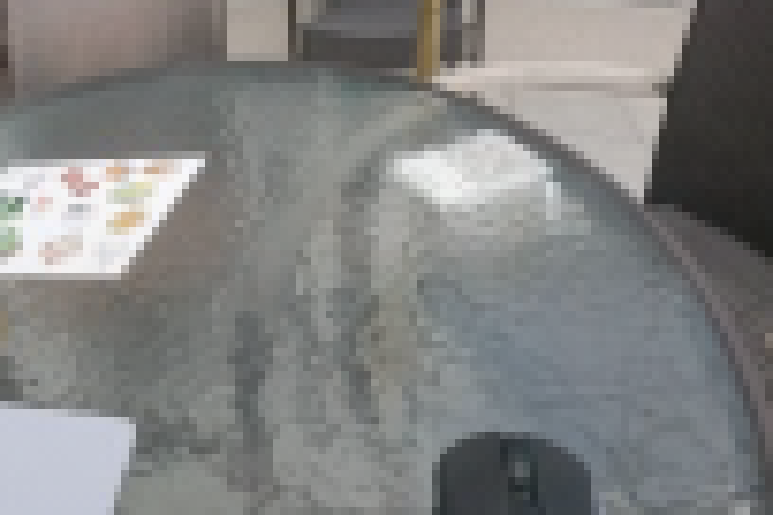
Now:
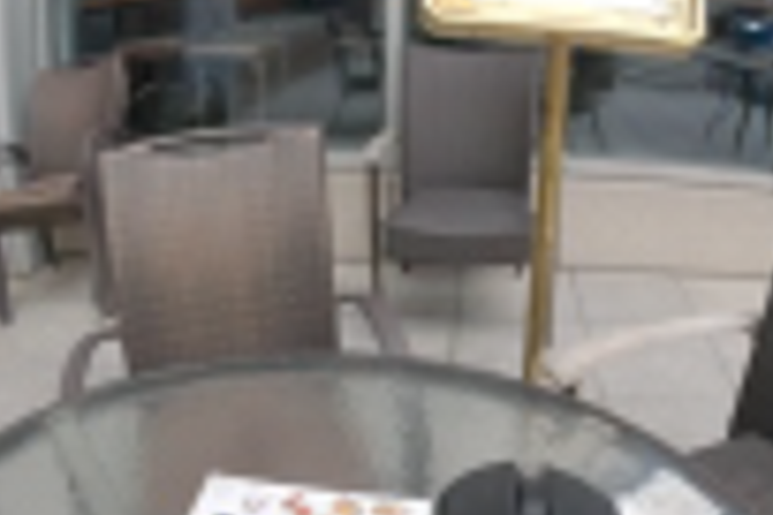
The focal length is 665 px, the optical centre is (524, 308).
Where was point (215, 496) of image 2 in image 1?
[6, 181]
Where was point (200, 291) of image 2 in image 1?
[95, 81]
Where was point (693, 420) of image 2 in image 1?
hidden
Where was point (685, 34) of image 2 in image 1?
out of view
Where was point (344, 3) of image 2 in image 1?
out of view
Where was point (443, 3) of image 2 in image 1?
out of view
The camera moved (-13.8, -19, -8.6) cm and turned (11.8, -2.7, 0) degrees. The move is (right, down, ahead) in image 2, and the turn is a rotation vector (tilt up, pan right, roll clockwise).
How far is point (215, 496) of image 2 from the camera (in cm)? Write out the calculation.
In image 1: (6, 181)
Lens distortion: too large to triangulate
Depth by eye ≈ 54.8 cm
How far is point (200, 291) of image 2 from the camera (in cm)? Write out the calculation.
In image 1: (95, 81)
Lens distortion: too large to triangulate
Depth by eye ≈ 126.7 cm
